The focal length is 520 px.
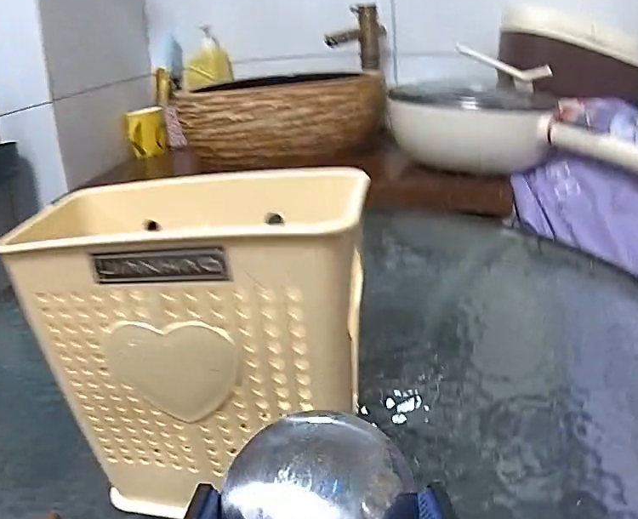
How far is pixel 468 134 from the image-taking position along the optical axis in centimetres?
73.1

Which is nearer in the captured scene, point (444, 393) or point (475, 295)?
point (444, 393)

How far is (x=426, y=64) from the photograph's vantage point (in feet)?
3.666

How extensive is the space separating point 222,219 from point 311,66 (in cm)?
102.5

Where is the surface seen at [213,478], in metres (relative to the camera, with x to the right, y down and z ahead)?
(-0.050, 0.100, 0.224)

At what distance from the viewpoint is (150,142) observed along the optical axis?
112.0cm

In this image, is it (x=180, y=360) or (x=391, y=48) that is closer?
(x=180, y=360)

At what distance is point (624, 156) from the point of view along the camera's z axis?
0.625 metres

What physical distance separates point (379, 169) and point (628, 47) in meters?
0.570

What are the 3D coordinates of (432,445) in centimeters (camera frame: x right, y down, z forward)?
(6.6, 10.5, 28.1)

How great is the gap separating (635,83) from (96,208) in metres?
0.970

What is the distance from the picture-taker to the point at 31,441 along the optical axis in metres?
0.300

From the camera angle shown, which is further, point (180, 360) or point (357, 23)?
point (357, 23)

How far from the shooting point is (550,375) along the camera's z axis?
33.2 cm

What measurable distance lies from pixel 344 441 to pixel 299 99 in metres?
0.734

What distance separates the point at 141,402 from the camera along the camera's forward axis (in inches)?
8.19

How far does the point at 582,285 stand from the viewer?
45.5cm
